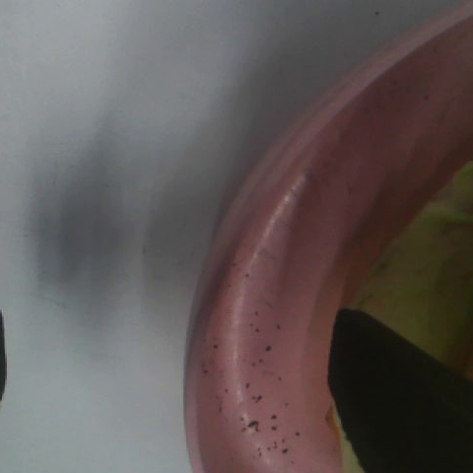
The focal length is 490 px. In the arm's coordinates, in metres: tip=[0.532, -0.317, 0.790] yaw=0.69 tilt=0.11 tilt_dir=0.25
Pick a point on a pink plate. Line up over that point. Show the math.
Pink plate: at (353, 171)
Spot straight below the gripper: (156, 271)
Error right in the picture ≈ 0.048 m
Error up in the picture ≈ 0.038 m
Picture right, in the arm's axes = (cos(yaw), sin(yaw)) = (cos(0.69), sin(0.69)) = (0.771, 0.637)
Picture up, in the arm's axes = (-sin(yaw), cos(yaw)) = (-0.637, 0.771)
Move = error right × picture right + error up × picture up = 0.048 × (0.771, 0.637) + 0.038 × (-0.637, 0.771) = (0.013, 0.060) m
New position = tip + move = (0.532, -0.317) + (0.013, 0.060) = (0.545, -0.257) m
Distance to move = √(0.013² + 0.060²) = 0.061 m
Lined up to begin with (within 0.02 m)? 0.061 ≥ 0.02, so no
